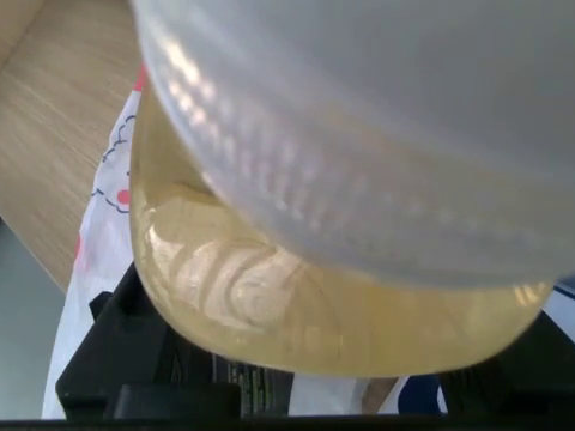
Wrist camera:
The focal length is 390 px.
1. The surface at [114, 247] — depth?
0.223 meters
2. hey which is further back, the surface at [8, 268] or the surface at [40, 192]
the surface at [8, 268]
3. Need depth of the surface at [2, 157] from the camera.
0.429 meters
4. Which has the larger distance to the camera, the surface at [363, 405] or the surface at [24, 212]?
the surface at [24, 212]
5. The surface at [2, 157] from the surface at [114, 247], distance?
0.317 meters
